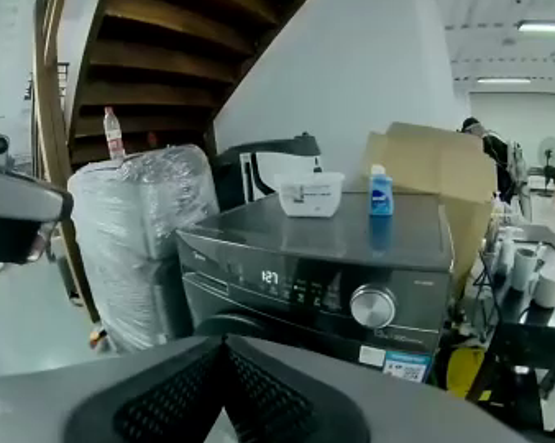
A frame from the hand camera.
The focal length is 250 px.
How much distance separates the camera from the spot at pixel (x=84, y=87)? A rough figure will do. Don't use digits. Ninety-eight centimetres.
Please compute the straight-line distance between the dial @ (x=373, y=304) and the spot at pixel (x=89, y=268). A rough figure will do. Don't use digits. One hundred twenty-five centimetres.
Which one is more distant from the lens: the dial @ (x=373, y=304) or the spot at pixel (x=273, y=151)? The spot at pixel (x=273, y=151).
